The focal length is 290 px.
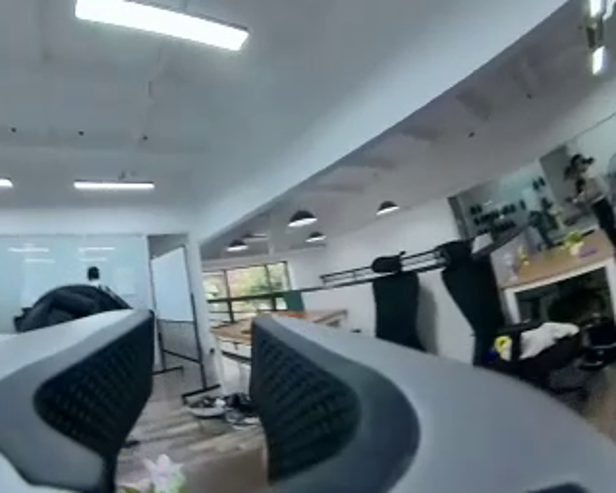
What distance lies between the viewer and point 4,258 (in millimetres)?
3159

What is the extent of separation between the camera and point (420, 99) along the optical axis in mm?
2169

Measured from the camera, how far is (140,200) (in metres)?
4.844

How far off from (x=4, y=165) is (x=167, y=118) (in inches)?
131.79

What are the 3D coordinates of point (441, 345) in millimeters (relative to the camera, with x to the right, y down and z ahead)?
(998, 738, 2270)

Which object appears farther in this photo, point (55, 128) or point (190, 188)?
point (190, 188)

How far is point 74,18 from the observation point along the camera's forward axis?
1.524 m

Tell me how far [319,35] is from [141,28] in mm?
2014

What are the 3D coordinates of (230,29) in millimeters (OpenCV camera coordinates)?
(-437, -1447, 1579)

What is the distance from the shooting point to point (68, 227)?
3.921m

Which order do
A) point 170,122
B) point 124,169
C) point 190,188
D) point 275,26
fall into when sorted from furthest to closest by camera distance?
point 190,188 > point 124,169 > point 170,122 > point 275,26

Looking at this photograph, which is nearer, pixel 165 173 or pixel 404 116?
pixel 404 116

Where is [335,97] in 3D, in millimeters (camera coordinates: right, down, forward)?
(334, -1433, 2730)

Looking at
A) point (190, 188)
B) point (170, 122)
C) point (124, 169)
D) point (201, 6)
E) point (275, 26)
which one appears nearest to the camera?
point (201, 6)

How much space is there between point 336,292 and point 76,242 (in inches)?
168.58

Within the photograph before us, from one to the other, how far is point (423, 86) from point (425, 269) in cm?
136.8

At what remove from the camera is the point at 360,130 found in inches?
103.02

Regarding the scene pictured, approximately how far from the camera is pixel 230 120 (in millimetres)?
4132

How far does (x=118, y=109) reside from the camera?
3.029m

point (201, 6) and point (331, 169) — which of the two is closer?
point (201, 6)

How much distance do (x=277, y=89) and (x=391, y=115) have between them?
162.1cm

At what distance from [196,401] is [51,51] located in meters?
3.849

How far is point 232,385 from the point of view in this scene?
338.7 cm
